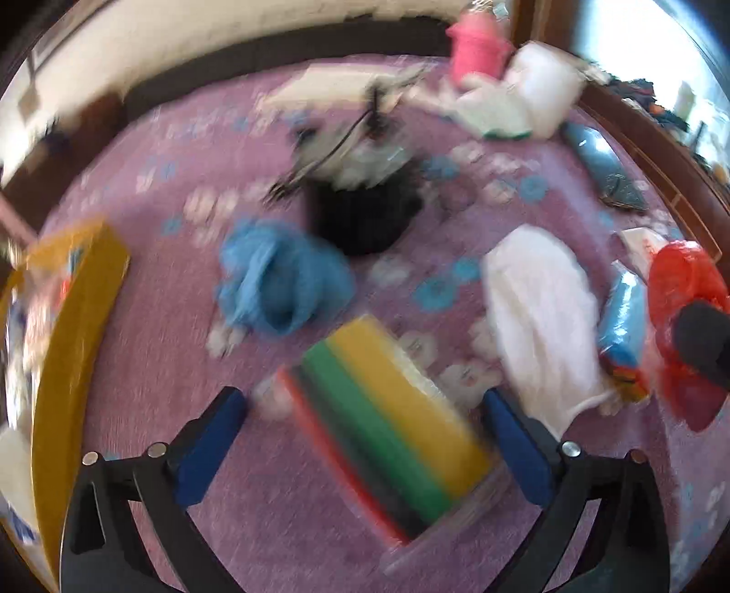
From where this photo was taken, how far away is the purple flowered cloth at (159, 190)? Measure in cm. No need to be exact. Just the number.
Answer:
19
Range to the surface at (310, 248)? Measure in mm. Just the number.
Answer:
110
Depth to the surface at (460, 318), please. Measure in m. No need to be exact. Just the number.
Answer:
0.13
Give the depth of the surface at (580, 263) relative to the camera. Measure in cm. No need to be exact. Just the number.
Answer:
15
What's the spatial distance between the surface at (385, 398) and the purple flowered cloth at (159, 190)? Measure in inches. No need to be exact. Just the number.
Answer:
10
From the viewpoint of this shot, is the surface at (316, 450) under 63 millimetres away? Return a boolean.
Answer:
false
